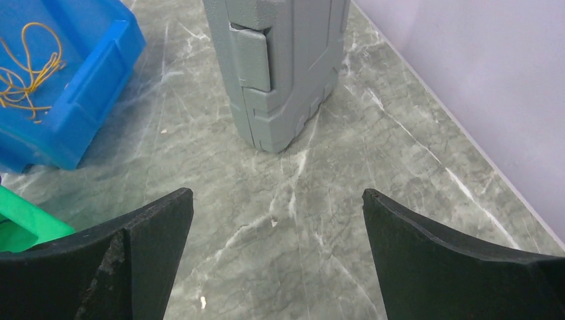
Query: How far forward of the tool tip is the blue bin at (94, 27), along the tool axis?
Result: 0.189 m
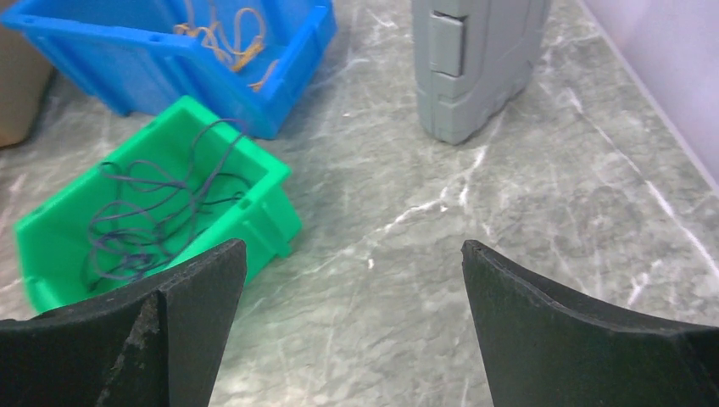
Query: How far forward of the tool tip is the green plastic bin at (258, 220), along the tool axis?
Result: 0.058 m
